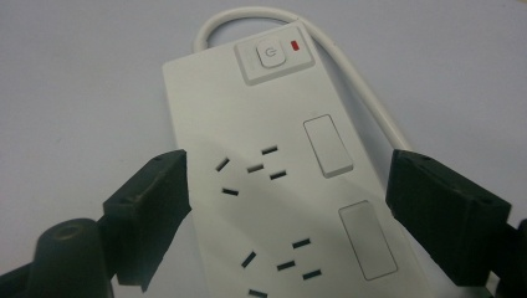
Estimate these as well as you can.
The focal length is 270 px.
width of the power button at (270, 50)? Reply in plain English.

Roughly 1.3 centimeters.

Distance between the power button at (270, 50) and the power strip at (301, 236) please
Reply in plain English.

Roughly 9.5 centimeters in a straight line.

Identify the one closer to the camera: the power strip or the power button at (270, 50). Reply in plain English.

Going with the power strip.

